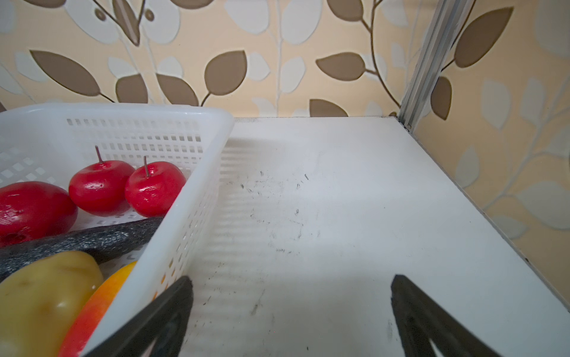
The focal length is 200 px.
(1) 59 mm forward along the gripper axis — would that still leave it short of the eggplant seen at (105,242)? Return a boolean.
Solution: true
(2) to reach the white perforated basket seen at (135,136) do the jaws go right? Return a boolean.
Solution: false
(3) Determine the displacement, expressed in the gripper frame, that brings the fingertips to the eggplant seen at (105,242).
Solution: In the end effector's own frame, reaching the eggplant seen at (105,242) takes a move of 0.177 m to the left, 0.054 m down and 0.083 m forward.
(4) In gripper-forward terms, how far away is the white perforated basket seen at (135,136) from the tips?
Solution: The remaining forward travel before the fingers are even with the white perforated basket seen at (135,136) is 0.181 m.
